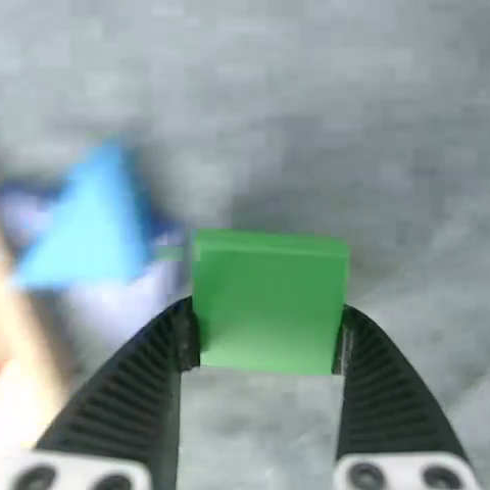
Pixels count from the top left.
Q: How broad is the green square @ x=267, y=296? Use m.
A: 0.037 m.
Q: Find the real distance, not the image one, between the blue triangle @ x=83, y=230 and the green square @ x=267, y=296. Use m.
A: 0.047 m.
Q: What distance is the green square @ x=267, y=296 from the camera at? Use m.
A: 0.111 m.
